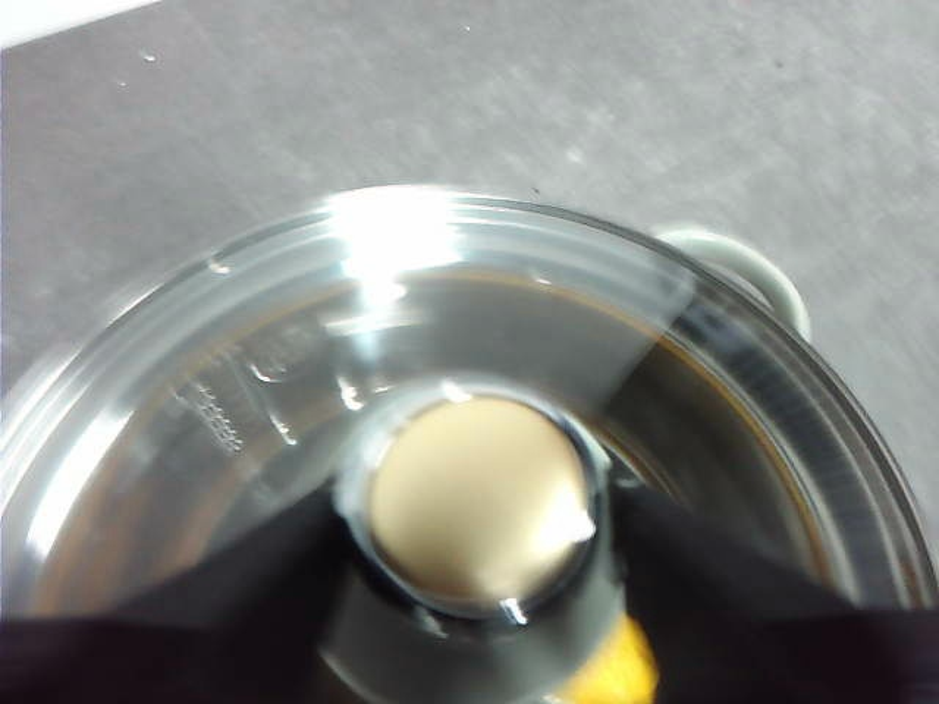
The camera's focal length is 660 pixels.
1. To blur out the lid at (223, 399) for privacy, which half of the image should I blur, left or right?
left
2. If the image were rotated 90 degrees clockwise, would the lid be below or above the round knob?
above
